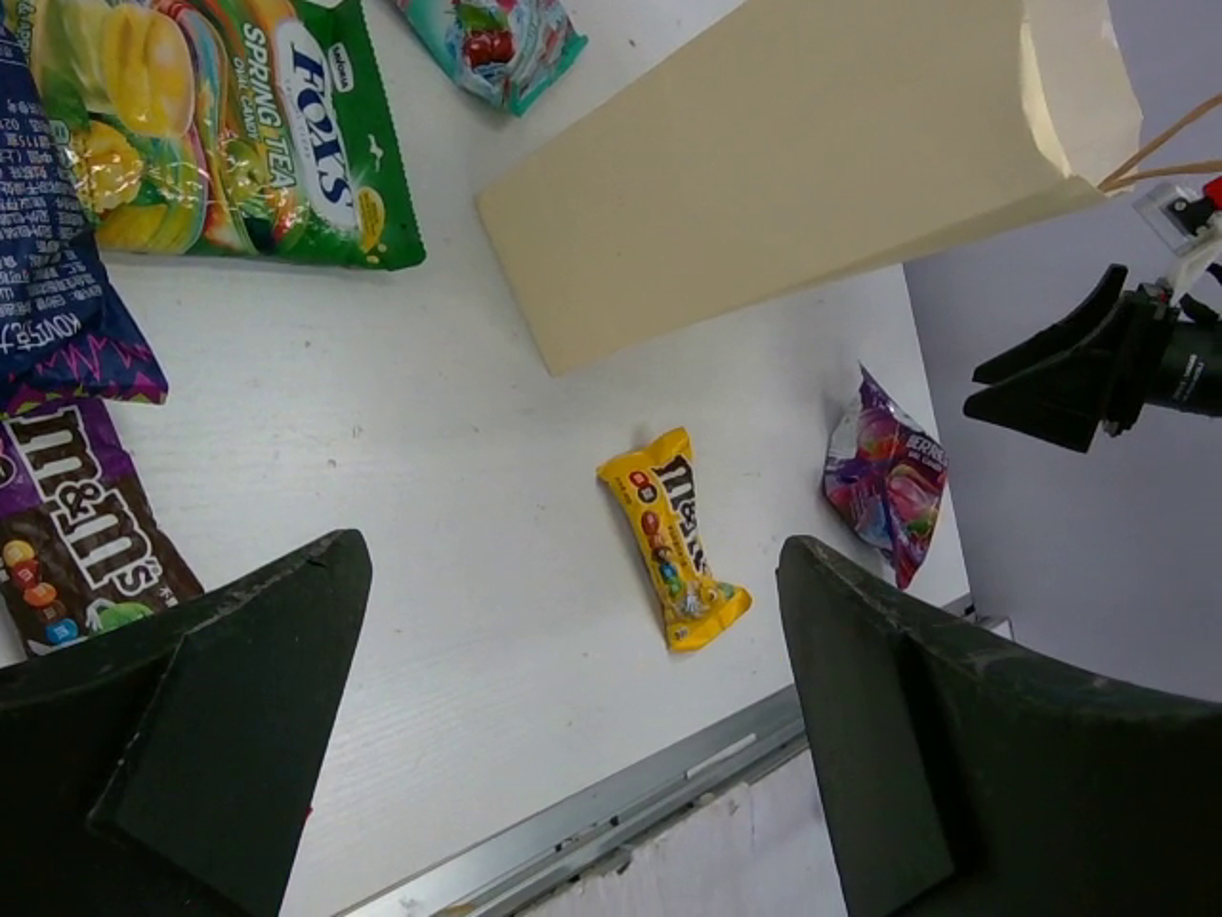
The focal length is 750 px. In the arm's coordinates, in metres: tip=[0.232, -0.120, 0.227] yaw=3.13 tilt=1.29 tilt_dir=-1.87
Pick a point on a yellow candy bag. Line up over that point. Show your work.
Yellow candy bag: at (652, 482)
Where the gripper would land: (222, 617)
Gap right in the image: about 0.219 m
Gap up in the image: about 0.091 m
Image right, in the arm's axes = (cos(yaw), sin(yaw)) = (cos(3.13), sin(3.13)) = (-1.000, 0.012)
Image up, in the arm's axes = (-sin(yaw), cos(yaw)) = (-0.012, -1.000)
Move = gap right * image right + gap up * image up = 0.219 * (-1.000, 0.012) + 0.091 * (-0.012, -1.000) = (-0.220, -0.088) m
Goal = tip + move = (0.232, -0.120) + (-0.220, -0.088) = (0.012, -0.208) m
Length of the move = sqrt((-0.220)^2 + (-0.088)^2) = 0.237 m
Lined up already (within 0.02 m)? 0.237 >= 0.02, so no
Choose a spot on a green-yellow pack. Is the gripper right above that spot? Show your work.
Green-yellow pack: at (222, 125)
Where the gripper would land: (222, 617)
Gap right in the image: about -0.039 m
Gap up in the image: about 0.189 m
Image right, in the arm's axes = (cos(yaw), sin(yaw)) = (cos(3.13), sin(3.13)) = (-1.000, 0.012)
Image up, in the arm's axes = (-sin(yaw), cos(yaw)) = (-0.012, -1.000)
Move = gap right * image right + gap up * image up = -0.039 * (-1.000, 0.012) + 0.189 * (-0.012, -1.000) = (0.037, -0.189) m
Goal = tip + move = (0.232, -0.120) + (0.037, -0.189) = (0.269, -0.309) m
Length of the move = sqrt(0.037^2 + (-0.189)^2) = 0.193 m
Lined up (within 0.02 m)? 0.193 >= 0.02, so no
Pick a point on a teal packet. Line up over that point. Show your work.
Teal packet: at (503, 48)
Where the gripper would land: (222, 617)
Gap right in the image: about 0.088 m
Gap up in the image: about 0.312 m
Image right, in the arm's axes = (cos(yaw), sin(yaw)) = (cos(3.13), sin(3.13)) = (-1.000, 0.012)
Image up, in the arm's axes = (-sin(yaw), cos(yaw)) = (-0.012, -1.000)
Move = gap right * image right + gap up * image up = 0.088 * (-1.000, 0.012) + 0.312 * (-0.012, -1.000) = (-0.092, -0.311) m
Goal = tip + move = (0.232, -0.120) + (-0.092, -0.311) = (0.140, -0.431) m
Length of the move = sqrt((-0.092)^2 + (-0.311)^2) = 0.324 m
Lined up already (within 0.02 m)? 0.324 >= 0.02, so no
